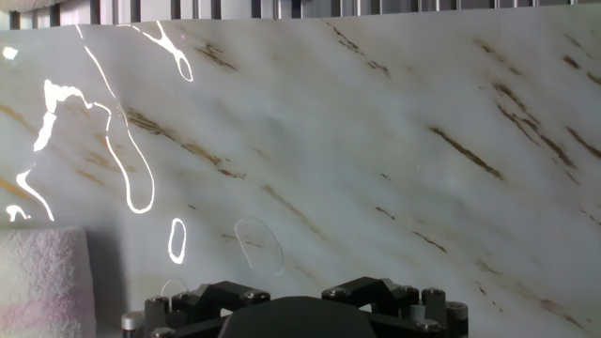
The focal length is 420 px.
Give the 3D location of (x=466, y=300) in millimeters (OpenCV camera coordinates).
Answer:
(162, 135, 425)

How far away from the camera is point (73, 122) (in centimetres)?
41.7

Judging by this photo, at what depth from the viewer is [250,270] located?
0.422 metres

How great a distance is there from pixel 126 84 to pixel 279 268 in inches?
9.28

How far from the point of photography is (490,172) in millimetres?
425

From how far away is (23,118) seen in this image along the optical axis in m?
0.417

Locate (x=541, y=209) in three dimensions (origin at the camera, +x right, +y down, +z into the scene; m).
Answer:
(0.238, 0.045, 0.426)

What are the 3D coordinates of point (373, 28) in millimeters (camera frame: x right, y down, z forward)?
(70, -136, 424)

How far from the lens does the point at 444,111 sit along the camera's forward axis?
1.393ft

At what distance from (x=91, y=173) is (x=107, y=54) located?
0.384ft

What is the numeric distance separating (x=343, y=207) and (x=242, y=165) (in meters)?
0.108

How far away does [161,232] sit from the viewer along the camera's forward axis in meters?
0.419

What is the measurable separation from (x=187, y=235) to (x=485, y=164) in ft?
0.998

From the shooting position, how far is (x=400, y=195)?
42.3 cm

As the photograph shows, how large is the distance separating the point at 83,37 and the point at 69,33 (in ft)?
0.047

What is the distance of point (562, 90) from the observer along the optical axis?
42.9 cm

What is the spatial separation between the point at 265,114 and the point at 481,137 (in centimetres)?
21.7

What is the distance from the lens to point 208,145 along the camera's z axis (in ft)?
1.377
